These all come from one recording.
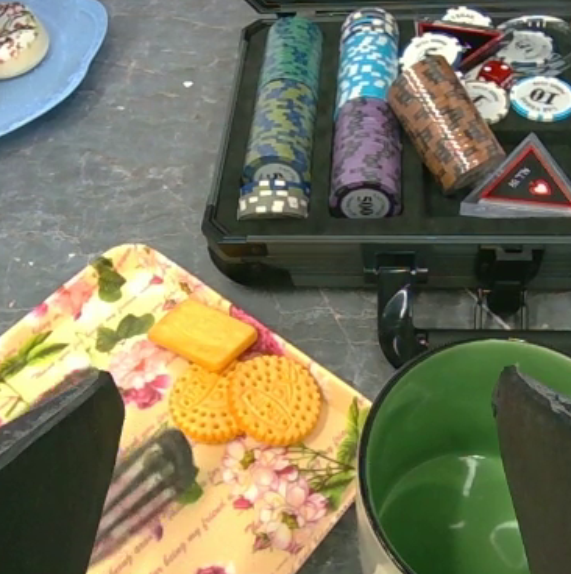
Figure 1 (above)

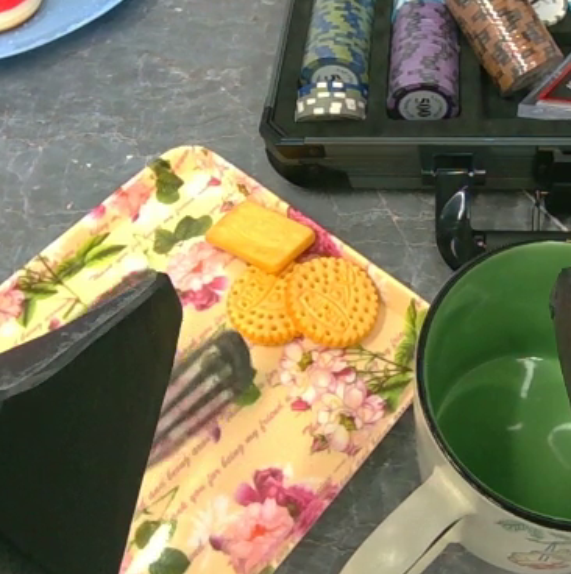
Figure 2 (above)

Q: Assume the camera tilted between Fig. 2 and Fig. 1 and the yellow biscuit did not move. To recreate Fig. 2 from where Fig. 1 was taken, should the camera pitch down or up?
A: down
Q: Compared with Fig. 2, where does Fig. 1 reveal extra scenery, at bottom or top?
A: top
